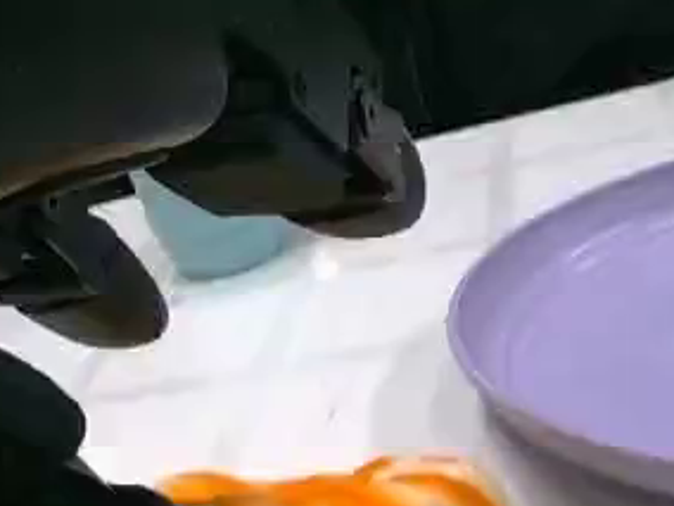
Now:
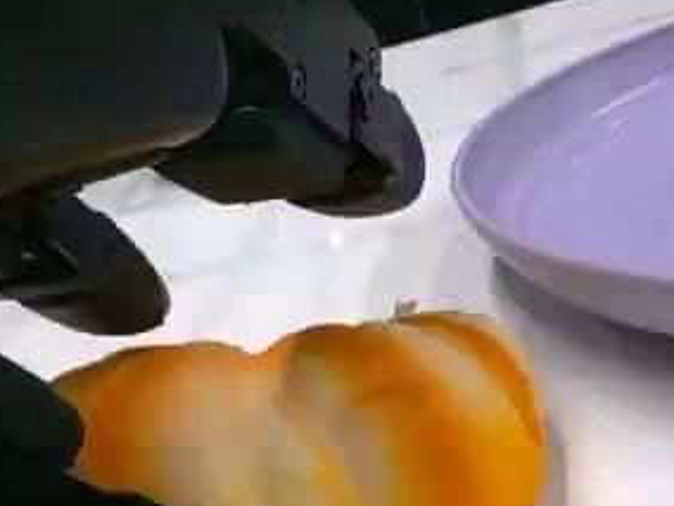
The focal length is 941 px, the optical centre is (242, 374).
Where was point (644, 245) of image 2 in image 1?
[612, 390]
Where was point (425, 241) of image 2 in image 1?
[424, 369]
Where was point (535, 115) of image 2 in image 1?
[521, 257]
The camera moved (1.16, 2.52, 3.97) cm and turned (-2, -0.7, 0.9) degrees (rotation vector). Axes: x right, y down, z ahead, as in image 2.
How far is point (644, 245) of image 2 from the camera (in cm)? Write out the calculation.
Match in image 1: (612, 390)
Lens distortion: small
With the camera's turn undone = (612, 390) rotated by (2, 0.7, -0.9) degrees = (625, 351)
Shift in y = 351 - 245 = 106 px
Pixels from centre = 351 - 374 = -23 px
Depth = (focal length * move down - pixels from centre * move ahead) / shift = (941 * 2.52 - (-23) * 3.97) / 106 = (2371.32 - (-91.31)) / 106 = 2462.63 / 106 = 23.2 cm
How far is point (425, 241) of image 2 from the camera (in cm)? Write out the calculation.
Match in image 1: (424, 369)
Lens distortion: small
With the camera's turn undone = (424, 369) rotated by (2, 0.7, -0.9) degrees = (436, 333)
Shift in y = 333 - 241 = 92 px
Pixels from centre = 333 - 374 = -41 px
Depth = (focal length * move down - pixels from centre * move ahead) / shift = (941 * 2.52 - (-41) * 3.97) / 92 = (2371.32 - (-162.77)) / 92 = 2534.09 / 92 = 27.5 cm
